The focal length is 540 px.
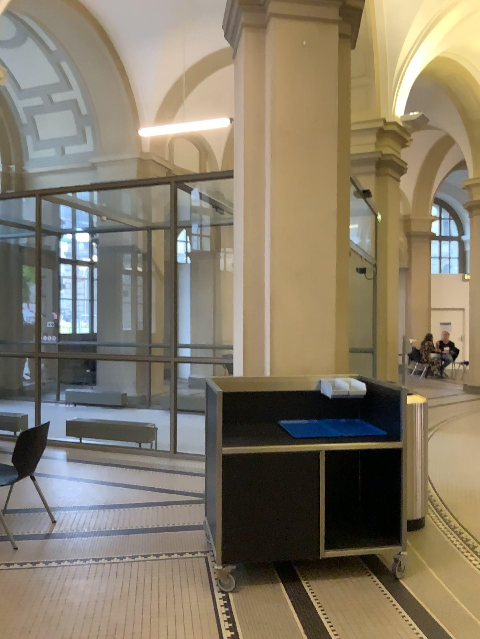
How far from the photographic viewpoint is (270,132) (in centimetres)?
414

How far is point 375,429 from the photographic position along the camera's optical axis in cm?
369

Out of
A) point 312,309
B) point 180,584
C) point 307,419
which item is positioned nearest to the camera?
point 180,584

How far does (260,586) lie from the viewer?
3195 millimetres

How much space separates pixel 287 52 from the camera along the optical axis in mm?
4121

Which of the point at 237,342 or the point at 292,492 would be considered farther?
the point at 237,342

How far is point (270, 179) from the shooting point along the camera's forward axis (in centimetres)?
413

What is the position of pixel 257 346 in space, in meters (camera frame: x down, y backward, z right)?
(0.23, -4.26, 0.13)

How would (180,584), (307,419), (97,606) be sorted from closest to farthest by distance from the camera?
(97,606) → (180,584) → (307,419)

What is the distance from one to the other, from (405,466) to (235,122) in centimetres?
291

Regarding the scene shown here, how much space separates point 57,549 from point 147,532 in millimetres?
647

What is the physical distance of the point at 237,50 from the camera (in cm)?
431

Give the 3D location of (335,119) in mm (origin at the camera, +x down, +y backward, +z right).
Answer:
(-1543, -4180, 732)

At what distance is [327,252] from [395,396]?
4.14ft

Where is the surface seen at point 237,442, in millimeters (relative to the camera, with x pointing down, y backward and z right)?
(831, -3586, -23)

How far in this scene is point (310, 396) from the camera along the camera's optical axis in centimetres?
399

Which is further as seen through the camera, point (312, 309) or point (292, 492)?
point (312, 309)

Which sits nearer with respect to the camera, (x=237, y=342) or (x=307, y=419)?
(x=307, y=419)

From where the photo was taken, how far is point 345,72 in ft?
13.8

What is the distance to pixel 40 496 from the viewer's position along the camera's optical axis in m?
4.38

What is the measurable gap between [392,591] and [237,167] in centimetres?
320

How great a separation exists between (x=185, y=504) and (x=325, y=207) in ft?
8.98

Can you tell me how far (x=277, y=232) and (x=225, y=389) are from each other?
1.26m
